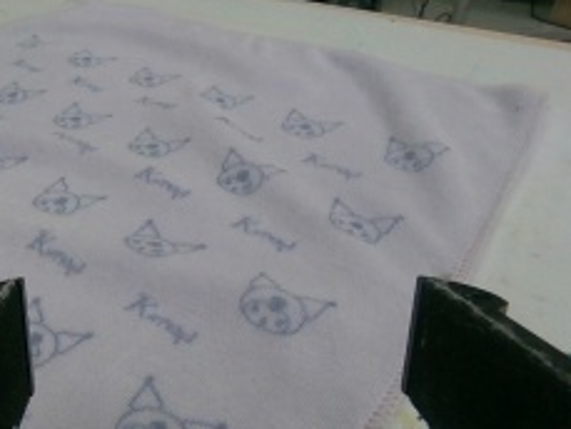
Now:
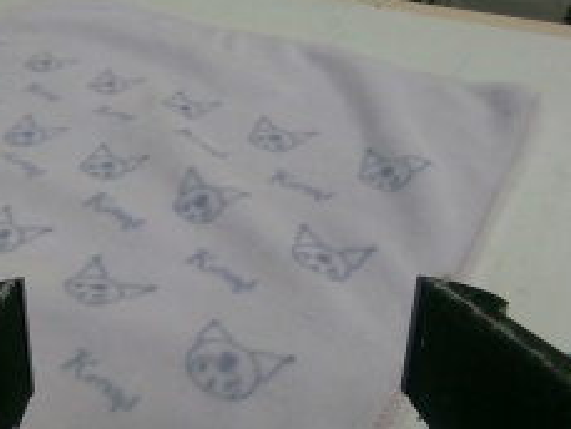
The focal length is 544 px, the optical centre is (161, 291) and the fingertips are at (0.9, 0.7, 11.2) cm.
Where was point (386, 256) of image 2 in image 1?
[413, 223]
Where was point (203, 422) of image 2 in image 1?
[257, 353]
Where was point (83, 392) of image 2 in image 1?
[147, 328]
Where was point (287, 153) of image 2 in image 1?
[318, 139]
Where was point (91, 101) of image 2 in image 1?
[132, 92]
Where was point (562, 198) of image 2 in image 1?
[568, 181]
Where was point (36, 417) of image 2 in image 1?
[105, 348]
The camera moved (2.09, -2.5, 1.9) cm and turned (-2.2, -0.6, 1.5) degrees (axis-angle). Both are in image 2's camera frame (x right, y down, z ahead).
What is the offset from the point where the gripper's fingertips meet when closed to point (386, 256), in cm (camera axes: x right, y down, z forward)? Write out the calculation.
Same point in image 1: (413, 223)
Lens distortion: small
Without the rotation = (413, 223) rotated by (2.2, 0.6, -1.5) degrees = (419, 195)
Shift in y = 195 - 256 = -61 px
Pixels from centre = 195 - 291 = -96 px
Depth = (focal length · move down - pixels from centre · move ahead) / shift = (544 · (-2.5) - (-96) · 1.9) / (-61) = (-1360 - (-182.4)) / (-61) = -1177.6 / (-61) = 19.3 cm
Right of the camera = (x - centre x) · depth / focal length = (386 - 161) · 19.3 / 544 = 8.0 cm
Down from the camera = (y - centre y) · depth / focal length = (256 - 291) · 19.3 / 544 = -1.2 cm
Offset = (right, down, depth) - fingertips = (8.0, -1.2, 19.3) - (0.9, 0.7, 11.2) = (7.1, -1.9, 8.1) cm
Would closing now pinch that exact spot? no
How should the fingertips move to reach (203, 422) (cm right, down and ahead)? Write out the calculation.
Same point in image 1: (257, 353)
Lens distortion: small
Without the rotation = (257, 353) rotated by (2.2, 0.6, -1.5) degrees = (264, 329)
Shift in y = 329 - 422 = -93 px
Pixels from centre = 329 - 291 = 38 px
Depth = (focal length · move down - pixels from centre · move ahead) / shift = (544 · (-2.5) - 38 · 1.9) / (-93) = (-1360 - 72.2) / (-93) = -1432.2 / (-93) = 15.4 cm
Right of the camera = (x - centre x) · depth / focal length = (203 - 161) · 15.4 / 544 = 1.2 cm
Down from the camera = (y - centre y) · depth / focal length = (422 - 291) · 15.4 / 544 = 3.7 cm
Offset = (right, down, depth) - fingertips = (1.2, 3.7, 15.4) - (0.9, 0.7, 11.2) = (0.3, 3.0, 4.2) cm
Would closing now pinch that exact spot? no
